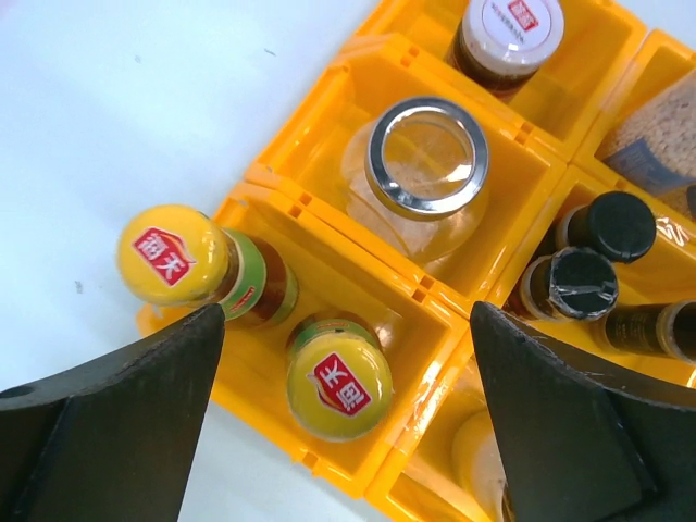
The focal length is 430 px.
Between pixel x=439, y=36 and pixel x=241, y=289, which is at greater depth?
pixel x=439, y=36
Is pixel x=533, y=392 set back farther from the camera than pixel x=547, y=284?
no
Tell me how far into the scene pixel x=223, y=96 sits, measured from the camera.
around 13.8 inches
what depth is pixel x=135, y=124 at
around 13.4 inches
